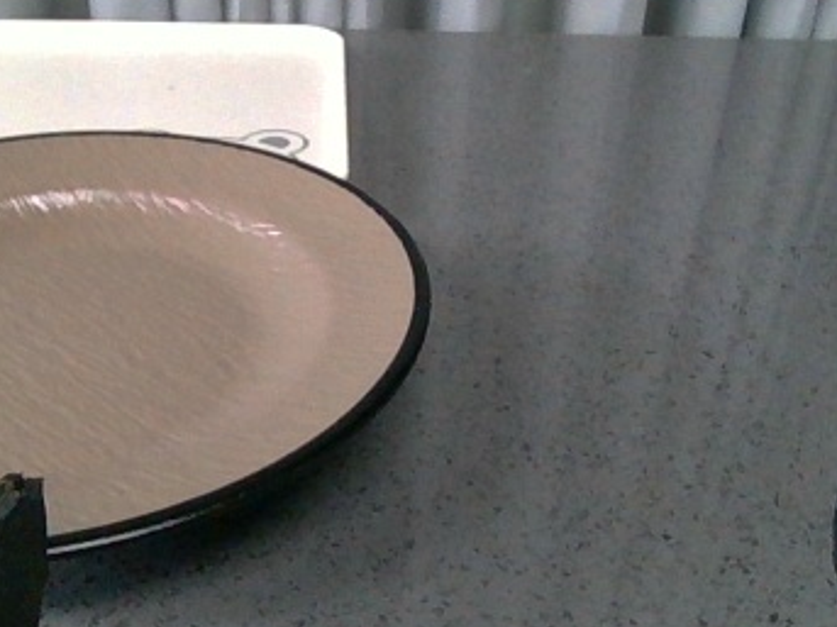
Can you see if the plate at pixel <137, 323> is left of the fingertips?
Options: Yes | No
Answer:
Yes
How far should I advance the hand so its fingertips are level with the plate at pixel <137, 323>?
Options: 37.7 cm | 19.8 cm
Answer:
19.8 cm
